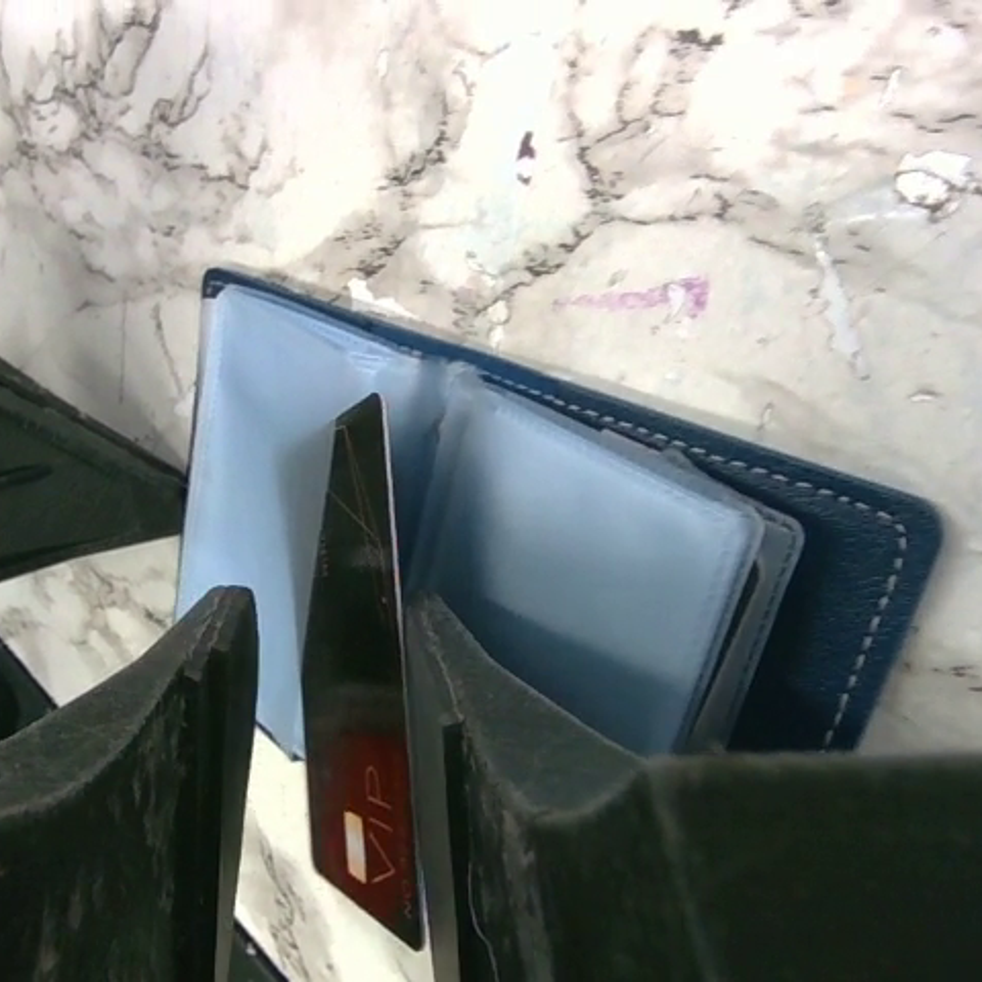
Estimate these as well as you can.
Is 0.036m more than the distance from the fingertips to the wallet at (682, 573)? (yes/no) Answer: No.
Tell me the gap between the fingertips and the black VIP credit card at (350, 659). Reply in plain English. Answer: Measured at the fingertips, my distance to the black VIP credit card at (350, 659) is 1.2cm.
